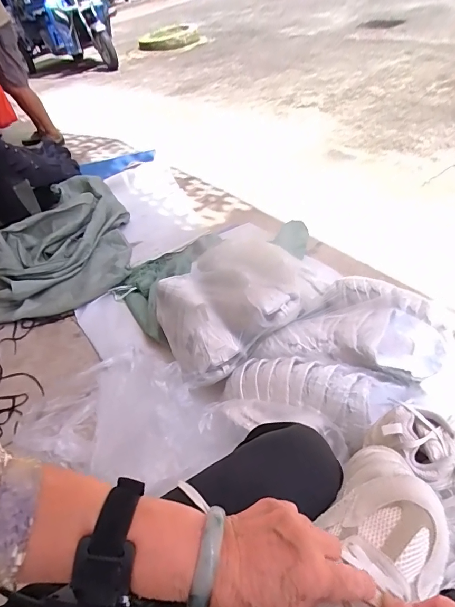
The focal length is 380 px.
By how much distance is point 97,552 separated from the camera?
0.235m

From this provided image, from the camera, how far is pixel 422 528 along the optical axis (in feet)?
1.016

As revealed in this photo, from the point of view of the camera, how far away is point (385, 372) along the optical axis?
77.4 centimetres

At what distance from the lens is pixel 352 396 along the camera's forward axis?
2.452 ft

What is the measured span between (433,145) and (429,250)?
586 mm

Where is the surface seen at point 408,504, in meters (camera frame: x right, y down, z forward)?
(0.156, 0.173, 0.323)

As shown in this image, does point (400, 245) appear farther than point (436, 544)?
Yes

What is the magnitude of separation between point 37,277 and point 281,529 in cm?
130.1

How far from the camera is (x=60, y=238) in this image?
1.406m

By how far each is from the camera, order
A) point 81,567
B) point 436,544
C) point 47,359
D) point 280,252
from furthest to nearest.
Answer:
point 47,359 > point 280,252 > point 436,544 > point 81,567

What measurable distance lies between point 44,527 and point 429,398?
0.785 metres

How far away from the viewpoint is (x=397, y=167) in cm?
177.1

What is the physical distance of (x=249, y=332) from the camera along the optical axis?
889 mm

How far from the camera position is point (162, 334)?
1041mm

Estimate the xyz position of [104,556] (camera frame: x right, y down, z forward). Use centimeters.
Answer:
(-7.7, 15.8, 23.5)

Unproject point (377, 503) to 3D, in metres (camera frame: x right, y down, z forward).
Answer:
(0.134, 0.180, 0.337)

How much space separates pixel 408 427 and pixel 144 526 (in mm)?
451

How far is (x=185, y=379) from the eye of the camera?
0.887 m

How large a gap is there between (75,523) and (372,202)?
6.653 feet

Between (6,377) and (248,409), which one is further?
(6,377)

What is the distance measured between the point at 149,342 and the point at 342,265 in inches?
27.93

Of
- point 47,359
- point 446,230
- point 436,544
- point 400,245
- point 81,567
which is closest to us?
point 81,567
